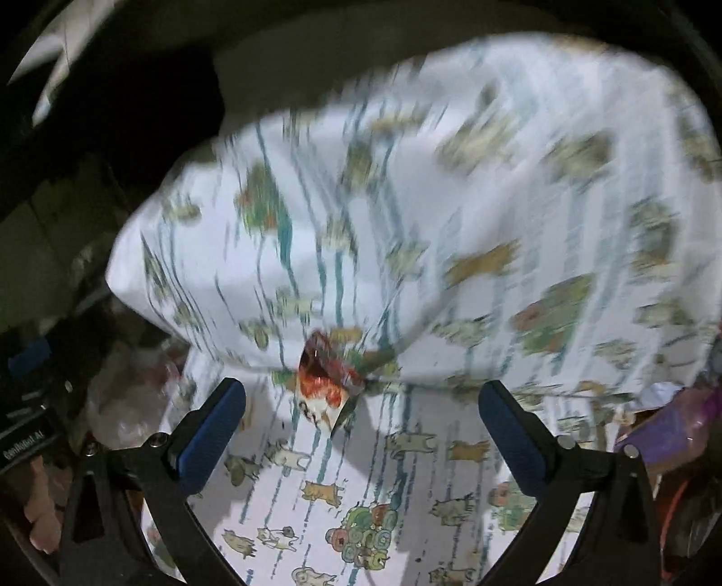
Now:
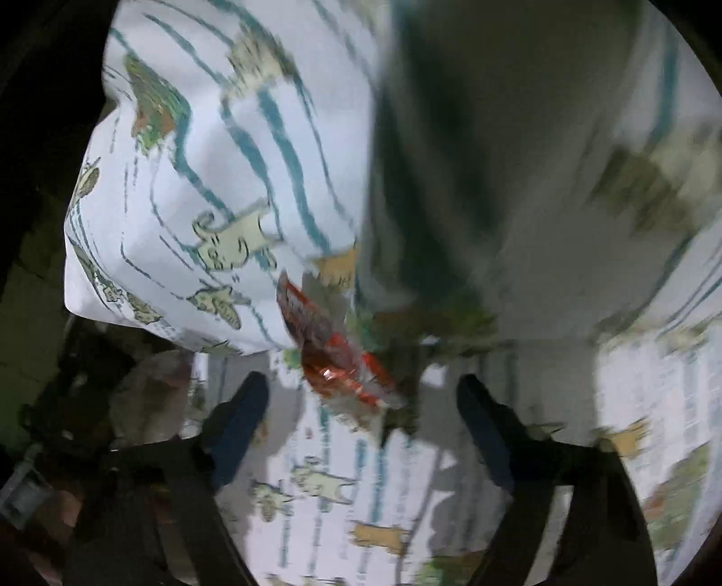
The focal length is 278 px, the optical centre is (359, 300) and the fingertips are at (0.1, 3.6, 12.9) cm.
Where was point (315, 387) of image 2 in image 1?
[305, 390]
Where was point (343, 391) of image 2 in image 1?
[321, 394]
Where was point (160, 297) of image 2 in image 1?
[219, 316]
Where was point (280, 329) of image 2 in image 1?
[296, 356]
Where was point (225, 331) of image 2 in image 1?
[248, 350]
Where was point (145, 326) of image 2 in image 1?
[176, 326]
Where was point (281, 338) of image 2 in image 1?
[291, 362]
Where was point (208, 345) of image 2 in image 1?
[226, 355]
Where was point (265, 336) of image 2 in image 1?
[280, 358]
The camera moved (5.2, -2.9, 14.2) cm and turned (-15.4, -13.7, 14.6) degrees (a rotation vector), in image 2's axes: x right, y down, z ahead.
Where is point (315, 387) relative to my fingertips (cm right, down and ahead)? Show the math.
In image 1: (305, 390)
Lens distortion: too large to triangulate
Estimated depth ≈ 15.1 cm
Right of the camera ≈ -2.5 cm
Down from the camera ≈ 5.0 cm
From the fingertips = (right, down, depth) - fingertips = (-2.5, 5.0, 15.1) - (0.1, 3.6, 12.9) = (-2.6, 1.4, 2.2) cm
Between the fingers? no
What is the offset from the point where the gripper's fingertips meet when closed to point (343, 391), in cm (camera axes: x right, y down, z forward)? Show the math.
In image 1: (321, 394)
Lens distortion: too large to triangulate
Estimated depth ≈ 14.0 cm
Right of the camera ≈ -0.8 cm
Down from the camera ≈ 4.8 cm
From the fingertips = (right, down, depth) - fingertips = (-0.8, 4.8, 14.0) - (0.1, 3.6, 12.9) = (-0.9, 1.2, 1.1) cm
Between the fingers? maybe
